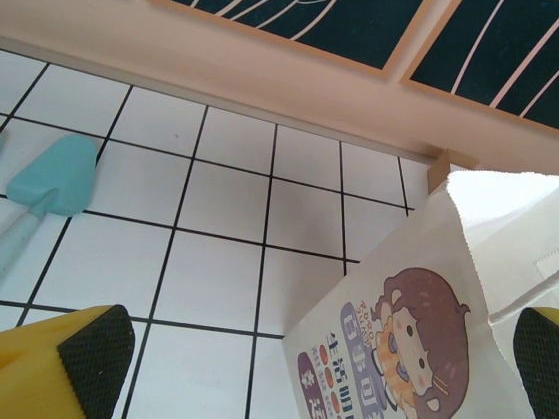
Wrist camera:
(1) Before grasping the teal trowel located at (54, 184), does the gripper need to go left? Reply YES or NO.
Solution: YES.
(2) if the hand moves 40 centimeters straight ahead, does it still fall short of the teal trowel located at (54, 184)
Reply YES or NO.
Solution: NO.
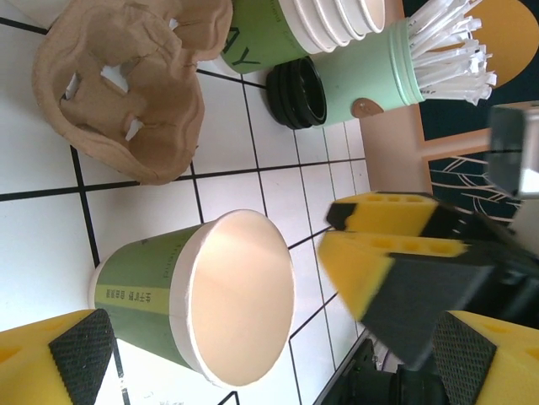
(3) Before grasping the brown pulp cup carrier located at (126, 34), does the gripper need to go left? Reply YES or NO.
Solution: YES.
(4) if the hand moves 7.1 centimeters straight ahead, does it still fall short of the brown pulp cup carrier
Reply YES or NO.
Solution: YES.
